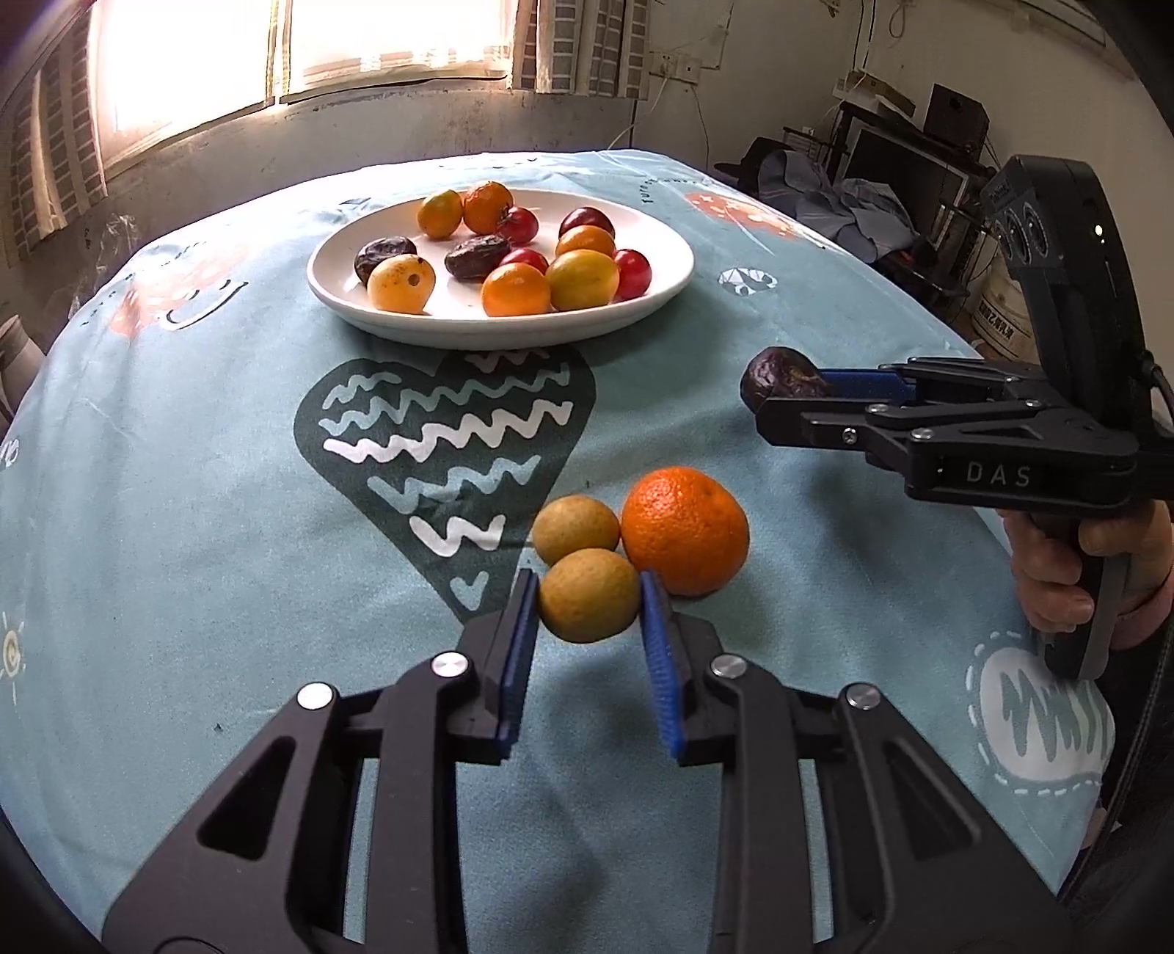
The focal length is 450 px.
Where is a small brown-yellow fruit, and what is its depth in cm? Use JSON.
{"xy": [588, 597], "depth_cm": 10.9}
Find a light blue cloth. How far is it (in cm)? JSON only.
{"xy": [213, 505], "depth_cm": 13.9}
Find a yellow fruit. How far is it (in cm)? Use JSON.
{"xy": [401, 282], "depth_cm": 20.9}
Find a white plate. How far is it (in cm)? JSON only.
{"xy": [454, 323], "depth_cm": 18.1}
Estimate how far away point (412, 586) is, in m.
0.141
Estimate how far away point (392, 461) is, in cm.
16.9
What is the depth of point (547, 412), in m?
0.194
